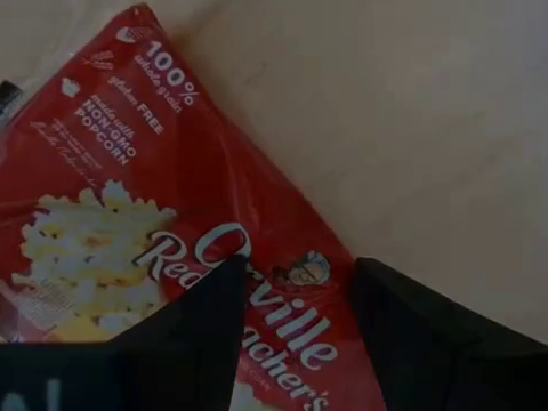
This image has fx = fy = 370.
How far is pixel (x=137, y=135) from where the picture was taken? 90 millimeters
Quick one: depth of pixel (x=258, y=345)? 101 millimeters
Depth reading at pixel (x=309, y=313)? 99 millimeters
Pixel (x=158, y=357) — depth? 42 millimeters
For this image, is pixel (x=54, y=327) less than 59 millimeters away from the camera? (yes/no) no
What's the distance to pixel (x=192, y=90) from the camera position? 88 millimeters
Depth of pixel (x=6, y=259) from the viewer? 99 millimeters
